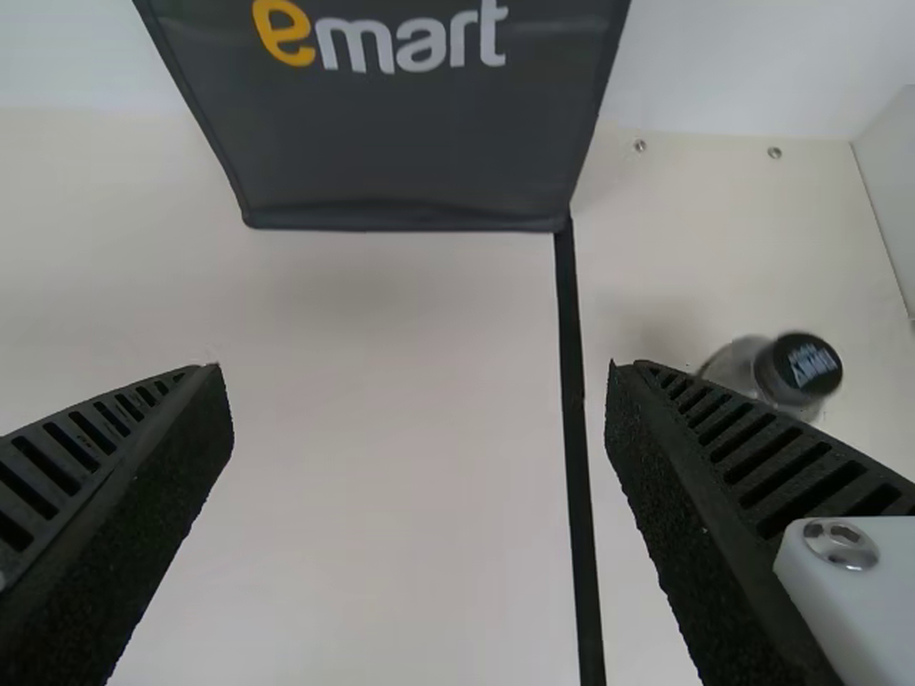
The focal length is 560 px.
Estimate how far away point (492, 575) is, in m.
0.402
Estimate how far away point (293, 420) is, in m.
0.443
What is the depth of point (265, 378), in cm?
45.7
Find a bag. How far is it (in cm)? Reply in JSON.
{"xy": [402, 142], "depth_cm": 41.3}
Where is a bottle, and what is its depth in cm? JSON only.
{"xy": [735, 362], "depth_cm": 32.8}
